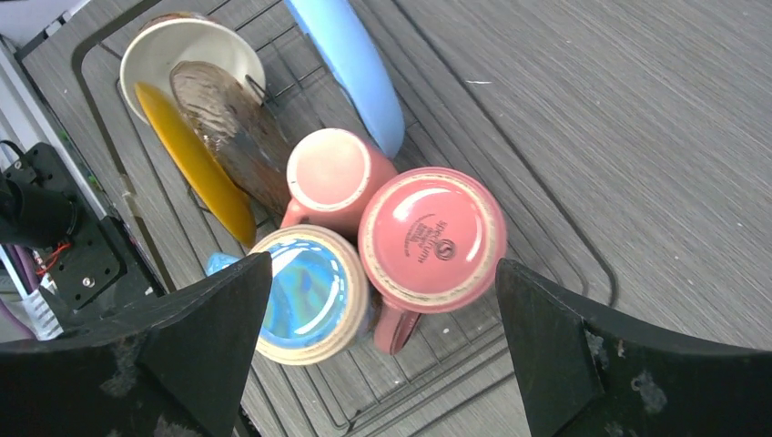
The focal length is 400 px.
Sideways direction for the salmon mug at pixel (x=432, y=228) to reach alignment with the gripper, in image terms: left.
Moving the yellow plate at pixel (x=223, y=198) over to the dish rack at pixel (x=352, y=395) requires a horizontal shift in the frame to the right.
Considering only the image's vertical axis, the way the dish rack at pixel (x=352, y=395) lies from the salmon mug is down.
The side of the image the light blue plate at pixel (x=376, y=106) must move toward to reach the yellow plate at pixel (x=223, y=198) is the left.
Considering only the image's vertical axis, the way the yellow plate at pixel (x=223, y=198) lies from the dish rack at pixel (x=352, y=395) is up.
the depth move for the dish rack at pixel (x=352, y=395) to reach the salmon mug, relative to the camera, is closer
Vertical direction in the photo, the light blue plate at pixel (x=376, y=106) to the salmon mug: down.
